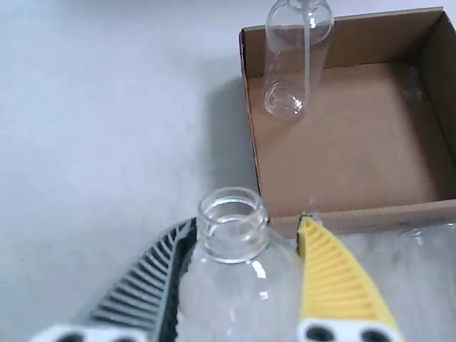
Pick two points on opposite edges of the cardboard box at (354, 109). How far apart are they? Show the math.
True size ~ 15.7 cm
Edges: (345, 17), (368, 230)
Size in pixels = sqrt((368 - 345)**2 + (230 - 17)**2) = 214 px
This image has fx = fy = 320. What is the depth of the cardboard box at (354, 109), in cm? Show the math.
Distance = focal length * true size / size in pixels = 320 * 15.7 / 214 = 23.5 cm
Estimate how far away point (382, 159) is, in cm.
24.5
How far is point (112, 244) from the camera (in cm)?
23.3
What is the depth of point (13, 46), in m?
0.323
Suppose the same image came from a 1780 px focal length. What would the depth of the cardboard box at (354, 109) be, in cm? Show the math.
Distance = focal length * true size / size in pixels = 1780 * 15.7 / 214 = 130.6 cm
